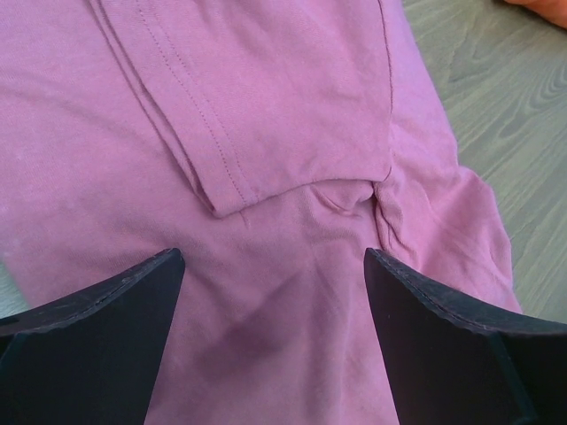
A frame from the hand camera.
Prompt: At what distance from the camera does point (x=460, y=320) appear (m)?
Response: Its depth is about 0.07 m.

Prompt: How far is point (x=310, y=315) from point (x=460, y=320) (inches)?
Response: My estimate is 4 in.

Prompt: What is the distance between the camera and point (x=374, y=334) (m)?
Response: 0.19 m from the camera.

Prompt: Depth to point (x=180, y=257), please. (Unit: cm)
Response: 15 cm from the camera.

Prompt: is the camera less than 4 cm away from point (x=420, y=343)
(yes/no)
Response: No.

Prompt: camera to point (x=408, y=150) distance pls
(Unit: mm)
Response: Around 207 mm.

